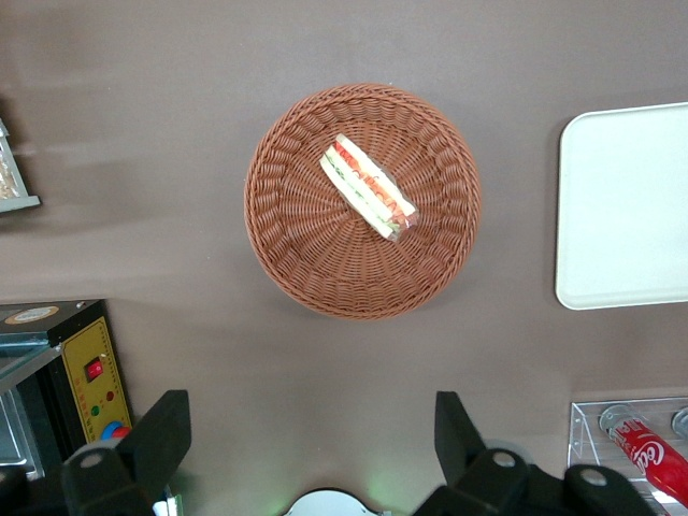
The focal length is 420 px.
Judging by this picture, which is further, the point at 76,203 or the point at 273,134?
the point at 76,203

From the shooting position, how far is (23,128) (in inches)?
22.16

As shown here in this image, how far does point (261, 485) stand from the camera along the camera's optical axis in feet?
2.31

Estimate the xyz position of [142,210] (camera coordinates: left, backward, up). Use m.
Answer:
(0.289, -0.586, 0.075)

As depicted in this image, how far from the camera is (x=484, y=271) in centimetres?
58.8

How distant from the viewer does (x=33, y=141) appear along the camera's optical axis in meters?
0.57

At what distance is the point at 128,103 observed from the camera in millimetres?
548

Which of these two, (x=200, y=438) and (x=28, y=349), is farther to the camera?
(x=200, y=438)

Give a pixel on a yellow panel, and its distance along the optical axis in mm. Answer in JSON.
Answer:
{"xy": [91, 376], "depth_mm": 586}

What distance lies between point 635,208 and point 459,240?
0.25 metres

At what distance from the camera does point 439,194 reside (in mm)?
549

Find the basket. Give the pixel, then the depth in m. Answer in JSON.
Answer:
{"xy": [290, 247], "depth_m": 0.576}

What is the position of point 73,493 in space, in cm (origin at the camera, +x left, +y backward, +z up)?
(6.0, -9.1, -5.1)

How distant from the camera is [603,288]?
0.59 m

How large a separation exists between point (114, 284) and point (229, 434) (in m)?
0.30

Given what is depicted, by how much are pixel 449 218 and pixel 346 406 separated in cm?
33.4

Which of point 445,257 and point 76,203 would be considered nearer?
point 445,257

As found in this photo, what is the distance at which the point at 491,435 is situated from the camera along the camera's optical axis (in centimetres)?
65.9

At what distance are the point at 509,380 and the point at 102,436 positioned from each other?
607 mm
